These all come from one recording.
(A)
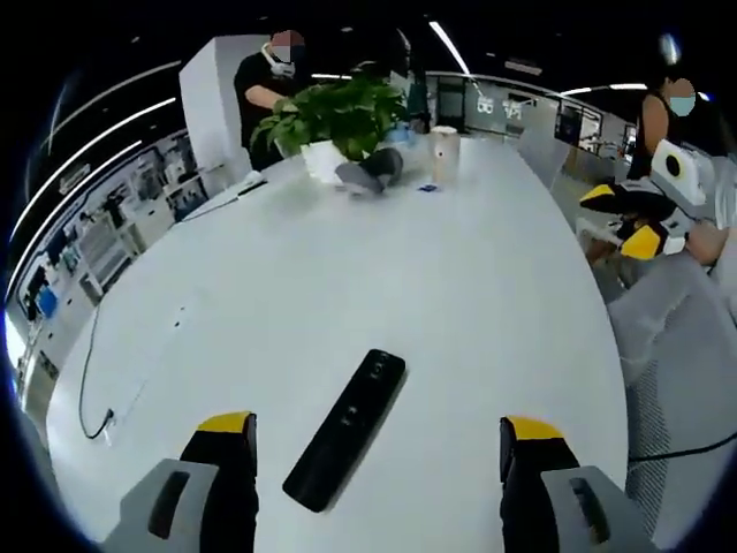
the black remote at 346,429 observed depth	16.9 centimeters
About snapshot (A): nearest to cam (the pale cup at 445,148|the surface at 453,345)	the surface at 453,345
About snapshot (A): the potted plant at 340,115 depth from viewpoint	40.9 centimeters
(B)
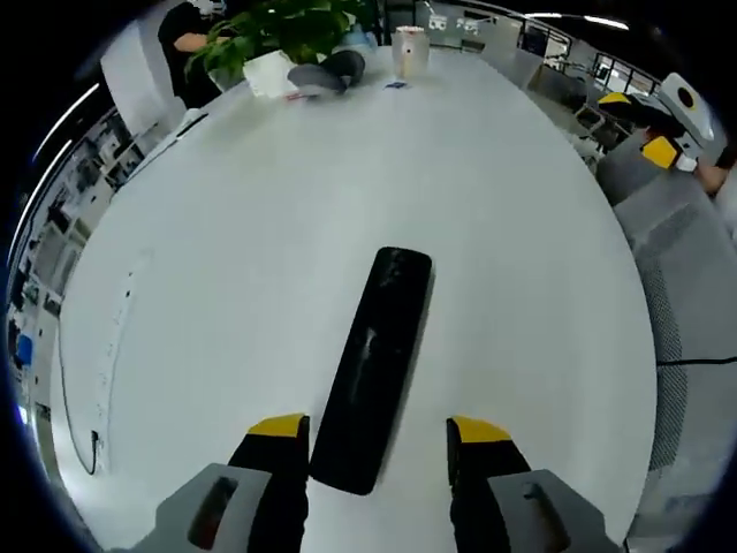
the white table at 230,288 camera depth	16.7 centimeters
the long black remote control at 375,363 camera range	12.9 centimeters
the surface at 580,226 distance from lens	18.5 centimeters
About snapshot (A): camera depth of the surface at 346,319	26.3 centimeters
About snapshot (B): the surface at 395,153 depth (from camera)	22.8 centimeters
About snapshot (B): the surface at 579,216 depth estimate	19.1 centimeters
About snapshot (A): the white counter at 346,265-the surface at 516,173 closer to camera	the white counter at 346,265
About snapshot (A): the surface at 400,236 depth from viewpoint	37.4 centimeters
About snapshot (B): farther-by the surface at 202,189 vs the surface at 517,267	6.8 centimeters
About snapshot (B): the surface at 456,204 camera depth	19.3 centimeters
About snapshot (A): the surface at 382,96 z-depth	42.8 centimeters
